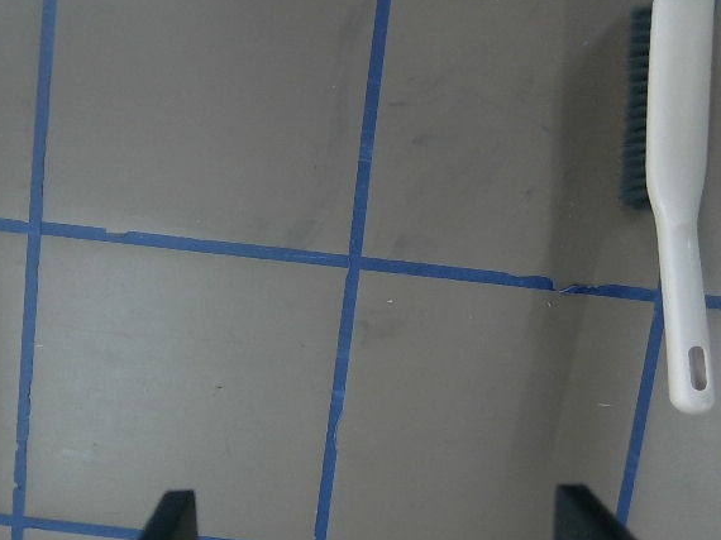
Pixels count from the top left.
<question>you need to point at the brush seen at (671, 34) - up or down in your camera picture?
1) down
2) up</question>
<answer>2) up</answer>
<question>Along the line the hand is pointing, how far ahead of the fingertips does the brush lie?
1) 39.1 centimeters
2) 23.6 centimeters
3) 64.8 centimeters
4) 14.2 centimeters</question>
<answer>2) 23.6 centimeters</answer>
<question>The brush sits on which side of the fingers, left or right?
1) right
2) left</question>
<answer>1) right</answer>
